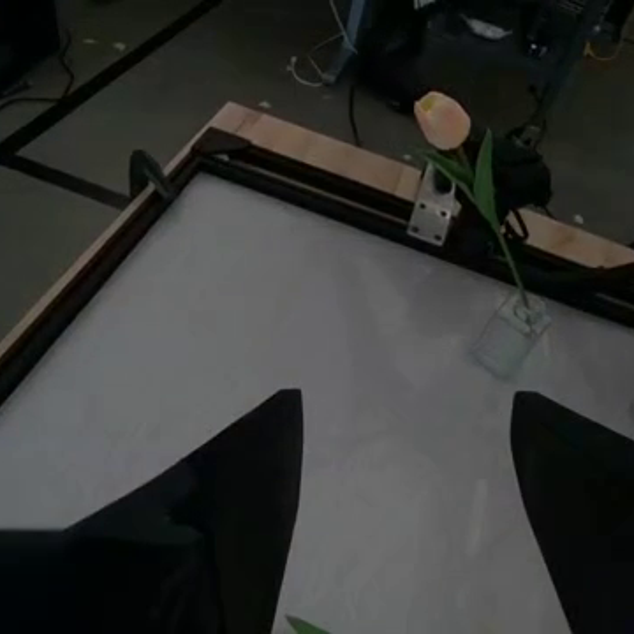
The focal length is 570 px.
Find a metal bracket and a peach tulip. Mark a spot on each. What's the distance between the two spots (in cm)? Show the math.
Metal bracket: pixel (437, 205), depth ≈ 75.5 cm
Peach tulip: pixel (441, 115), depth ≈ 39.7 cm
Gap across the image ≈ 4.6 cm
Depth gap = 75.5 - 39.7 = 35.8 cm
Straight-line distance = √(gap across the image² + depth gap²) = √(4.6² + 35.8²) = 36.1 cm
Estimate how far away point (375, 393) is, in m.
0.582
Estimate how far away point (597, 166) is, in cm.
276.9
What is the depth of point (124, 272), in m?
0.602
